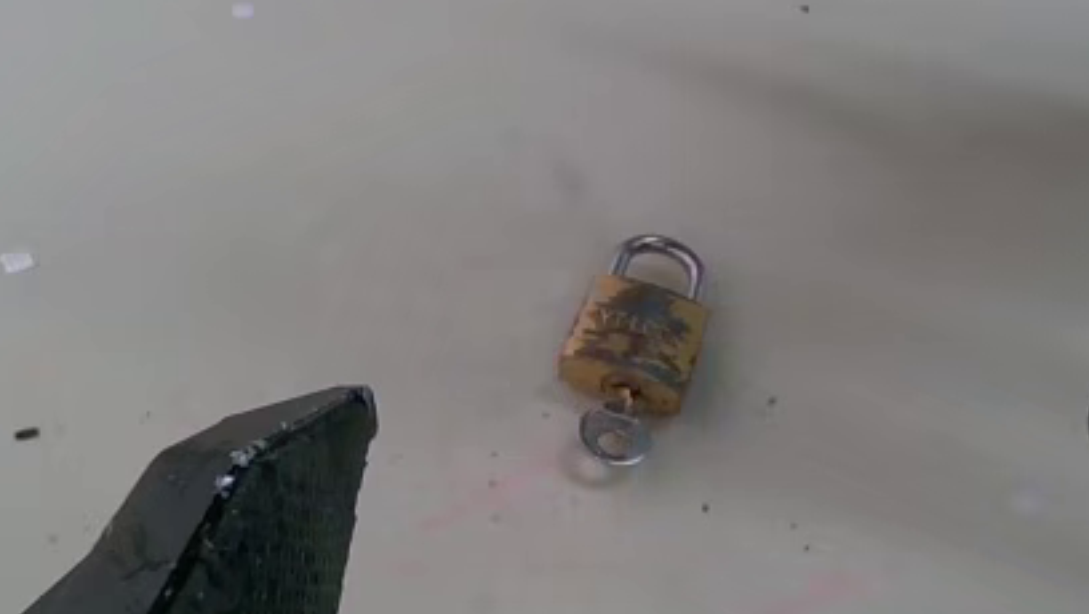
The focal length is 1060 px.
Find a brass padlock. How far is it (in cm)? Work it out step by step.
Pixel: (633, 340)
Edges: (578, 322), (689, 373)
Span in the image = sqrt((689 - 578)^2 + (373 - 322)^2) = 122 px
Actual span ≈ 2.2 cm
Distance = focal length * actual span / span in the image = 1060 * 2.2 / 122 = 19.1 cm
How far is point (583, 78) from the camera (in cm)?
25.7
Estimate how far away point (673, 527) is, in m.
0.169
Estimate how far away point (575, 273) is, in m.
0.209
